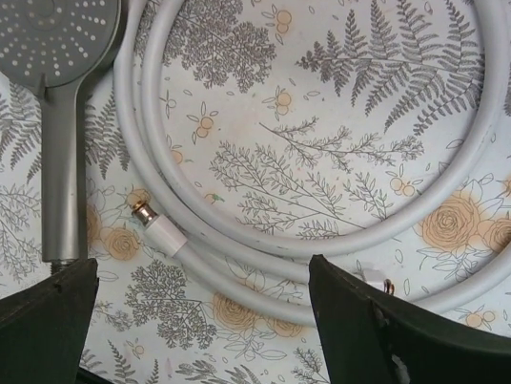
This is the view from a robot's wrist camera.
Which direction, right or left, would you tug the metal handle to get it nearer the middle of the image? Answer in JSON.
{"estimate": "right"}
If a marble started at the metal handle and rolled straight toward the left edge of the photo, would it cross the photo's centre line? Answer in JSON.
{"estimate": "no"}
